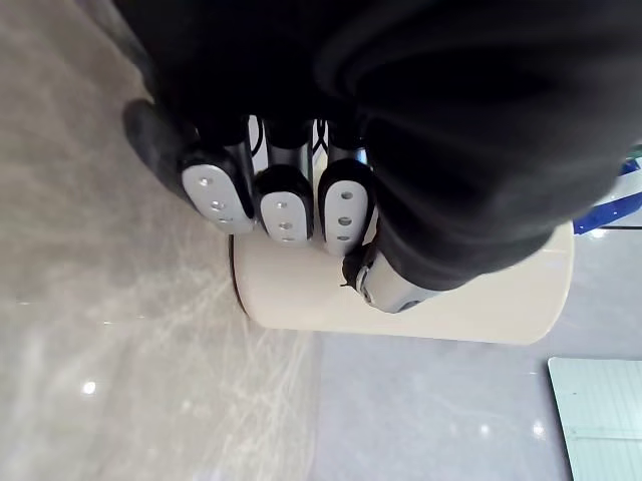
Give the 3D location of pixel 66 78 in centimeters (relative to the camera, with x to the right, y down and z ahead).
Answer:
(-5.4, -3.5, 6.1)

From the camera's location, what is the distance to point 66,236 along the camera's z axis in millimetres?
62

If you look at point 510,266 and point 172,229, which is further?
point 172,229

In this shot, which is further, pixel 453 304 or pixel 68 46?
pixel 453 304

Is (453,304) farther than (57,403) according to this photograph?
Yes

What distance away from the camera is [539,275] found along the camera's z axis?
127 millimetres

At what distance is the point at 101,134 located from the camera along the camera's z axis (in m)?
0.070

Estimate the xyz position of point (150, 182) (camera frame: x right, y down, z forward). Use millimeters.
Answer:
(-52, -20, 87)

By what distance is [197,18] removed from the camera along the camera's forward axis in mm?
53

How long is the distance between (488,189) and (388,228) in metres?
0.029

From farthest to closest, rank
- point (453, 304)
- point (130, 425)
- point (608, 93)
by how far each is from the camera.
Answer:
point (453, 304) → point (130, 425) → point (608, 93)

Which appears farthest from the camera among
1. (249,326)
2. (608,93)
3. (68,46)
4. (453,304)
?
(249,326)

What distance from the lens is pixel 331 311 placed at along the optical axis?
0.144 m

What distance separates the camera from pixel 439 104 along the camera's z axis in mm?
44

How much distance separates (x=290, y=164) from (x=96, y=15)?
0.190 feet

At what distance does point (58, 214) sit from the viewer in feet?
0.198

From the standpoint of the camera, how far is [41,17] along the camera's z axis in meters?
0.054

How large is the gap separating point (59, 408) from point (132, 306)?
26 mm

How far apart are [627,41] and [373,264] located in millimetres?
72

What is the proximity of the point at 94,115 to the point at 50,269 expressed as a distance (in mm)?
35

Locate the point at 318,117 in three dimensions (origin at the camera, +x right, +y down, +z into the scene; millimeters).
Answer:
(-3, -32, 73)

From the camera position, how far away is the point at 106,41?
6.9 cm

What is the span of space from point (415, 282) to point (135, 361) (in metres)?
0.079
